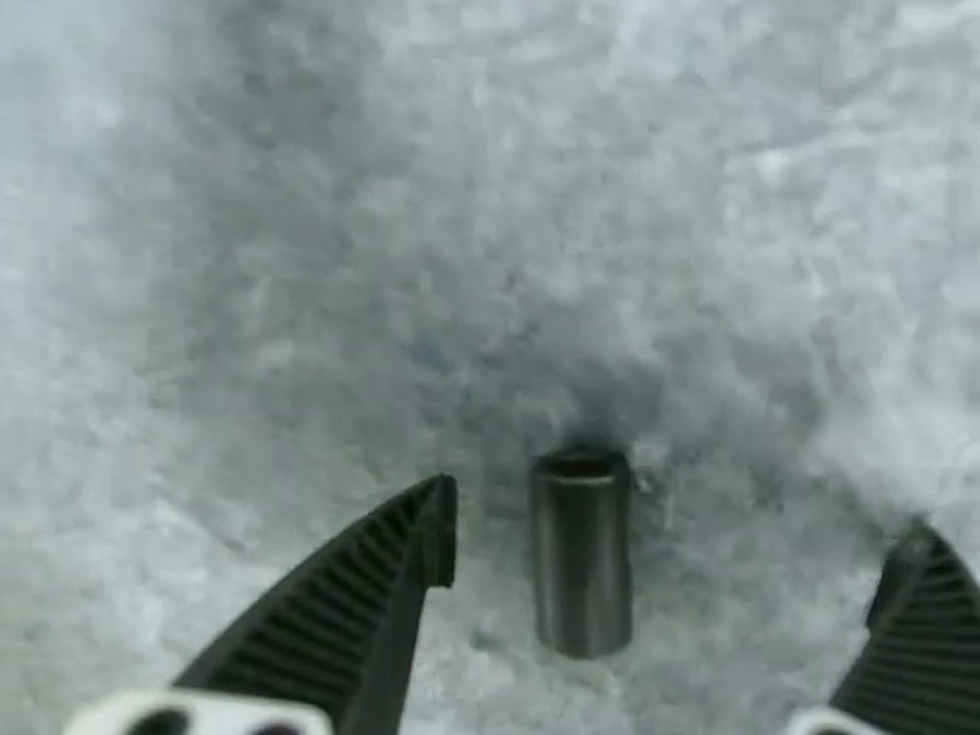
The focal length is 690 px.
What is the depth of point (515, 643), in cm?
14.8
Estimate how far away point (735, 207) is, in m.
0.11
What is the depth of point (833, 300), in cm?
11.2
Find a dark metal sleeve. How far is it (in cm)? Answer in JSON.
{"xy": [582, 552], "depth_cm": 12.5}
